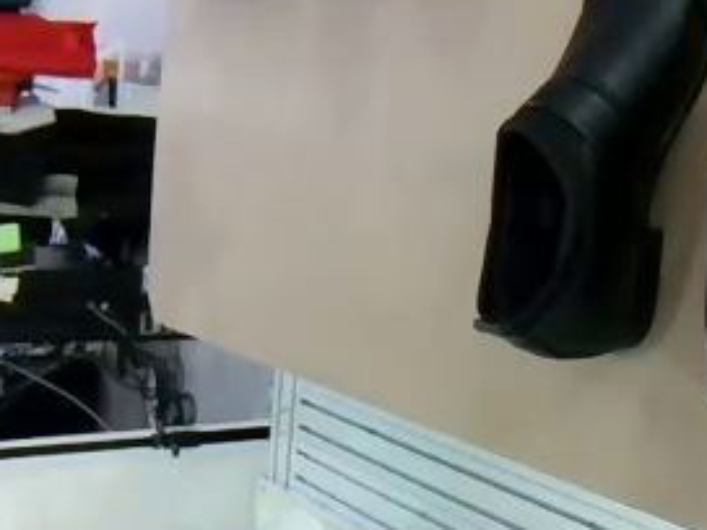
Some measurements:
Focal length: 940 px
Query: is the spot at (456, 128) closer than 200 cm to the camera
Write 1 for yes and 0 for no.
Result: 1
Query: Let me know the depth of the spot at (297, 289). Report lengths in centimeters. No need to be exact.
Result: 81 cm
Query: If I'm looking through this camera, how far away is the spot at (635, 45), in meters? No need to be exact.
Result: 0.46 m
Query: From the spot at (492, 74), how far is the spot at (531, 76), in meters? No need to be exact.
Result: 0.04 m
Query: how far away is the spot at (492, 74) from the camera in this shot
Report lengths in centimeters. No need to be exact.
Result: 62 cm
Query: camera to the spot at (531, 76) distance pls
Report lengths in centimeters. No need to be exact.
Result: 59 cm
